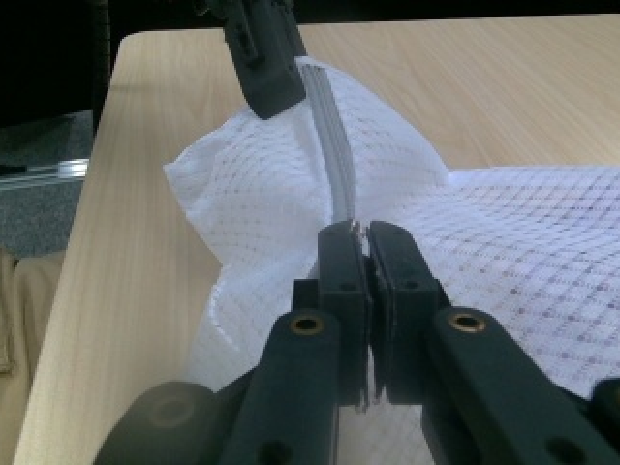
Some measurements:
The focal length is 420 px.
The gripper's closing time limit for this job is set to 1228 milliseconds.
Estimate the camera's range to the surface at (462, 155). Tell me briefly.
Maybe 11.3 inches.
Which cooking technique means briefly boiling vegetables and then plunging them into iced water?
Blanching
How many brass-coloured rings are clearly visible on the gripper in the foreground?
Two
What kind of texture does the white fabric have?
It has an open mesh texture with a grid of small holes.
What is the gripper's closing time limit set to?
The gripper's closing time limit is set to 1228 milliseconds.
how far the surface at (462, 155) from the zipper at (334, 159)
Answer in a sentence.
It comes to 7.2 inches.
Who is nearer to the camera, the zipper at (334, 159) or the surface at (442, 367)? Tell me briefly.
The surface at (442, 367), it seems.
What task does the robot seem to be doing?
Handling the zip on a mesh bag
